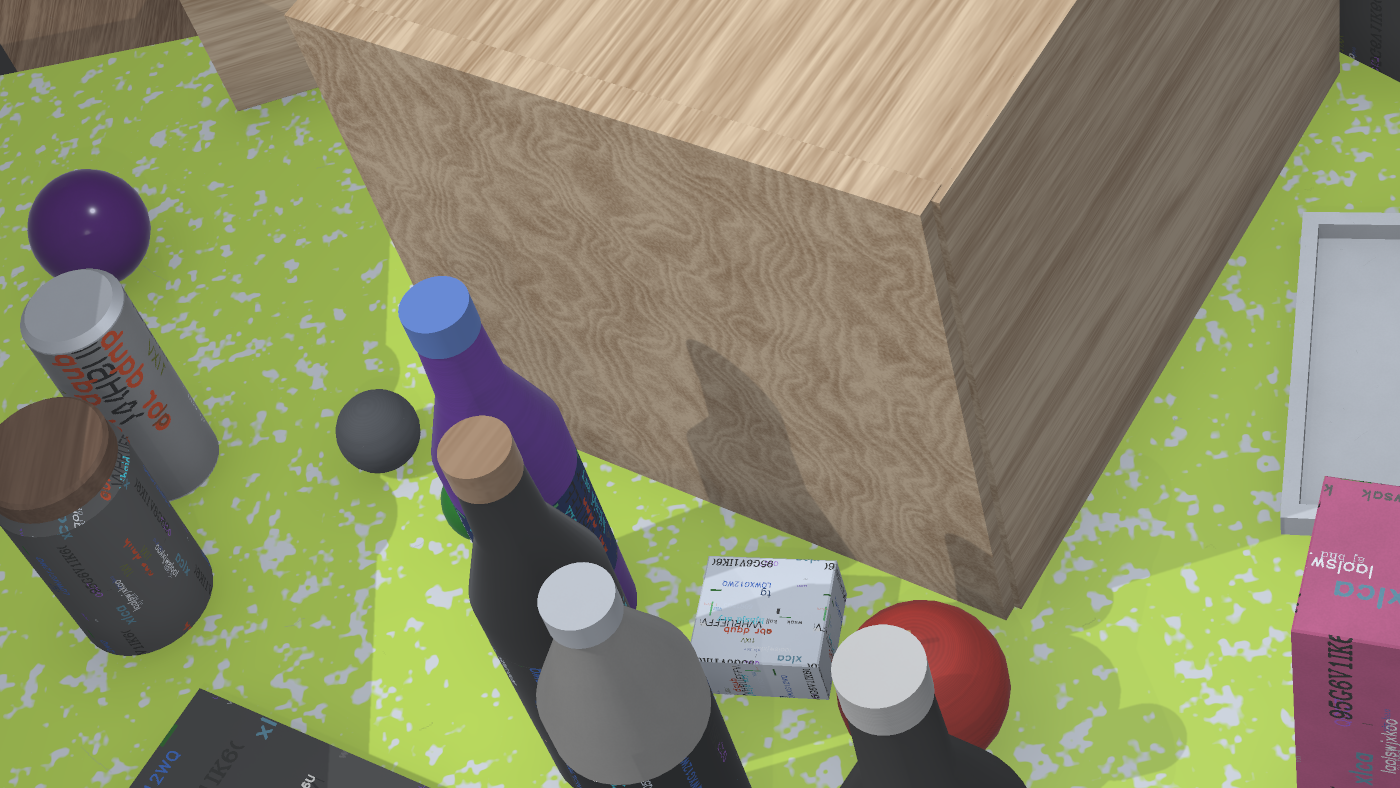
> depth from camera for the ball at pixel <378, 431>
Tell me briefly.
Roughly 119.2 cm.
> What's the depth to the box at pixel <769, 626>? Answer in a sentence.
It's 108.1 cm away.
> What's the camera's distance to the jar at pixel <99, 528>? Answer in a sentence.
Its depth is about 110.4 cm.
